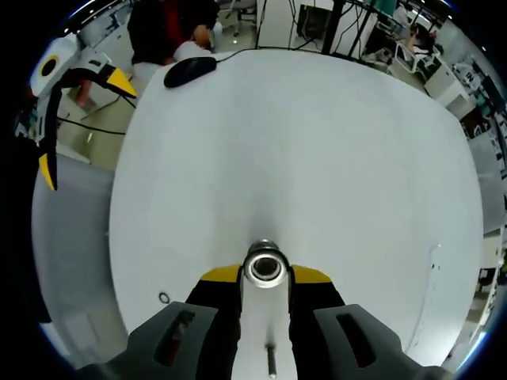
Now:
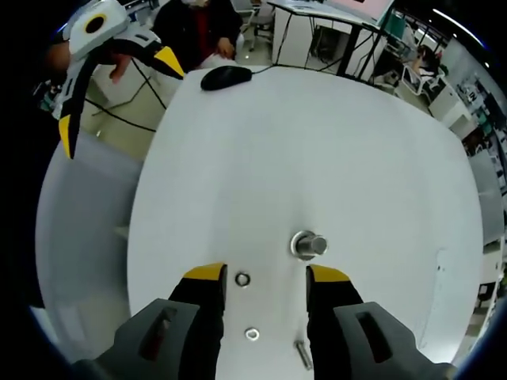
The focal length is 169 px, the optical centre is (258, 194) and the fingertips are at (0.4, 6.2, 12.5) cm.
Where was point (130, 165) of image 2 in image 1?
[103, 178]
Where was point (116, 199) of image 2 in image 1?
[95, 209]
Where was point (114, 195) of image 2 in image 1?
[92, 208]
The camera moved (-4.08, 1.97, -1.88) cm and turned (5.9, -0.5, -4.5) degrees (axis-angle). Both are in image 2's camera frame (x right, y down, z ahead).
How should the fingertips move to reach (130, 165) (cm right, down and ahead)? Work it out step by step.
In image 1: (103, 178)
Lens distortion: too large to triangulate
Depth by eye ≈ 22.2 cm
Right of the camera ≈ -21.8 cm
Down from the camera ≈ -4.9 cm
Offset = (right, down, depth) - fingertips = (-21.8, -4.9, 22.2) - (0.4, 6.2, 12.5) = (-22.2, -11.1, 9.7) cm
Between the fingers? no
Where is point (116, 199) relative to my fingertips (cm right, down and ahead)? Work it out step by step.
In image 1: (95, 209)
Lens distortion: too large to triangulate
Depth by eye ≈ 20.3 cm
Right of the camera ≈ -23.5 cm
Down from the camera ≈ 0.7 cm
Offset = (right, down, depth) - fingertips = (-23.5, 0.7, 20.3) - (0.4, 6.2, 12.5) = (-23.9, -5.5, 7.8) cm
Between the fingers? no
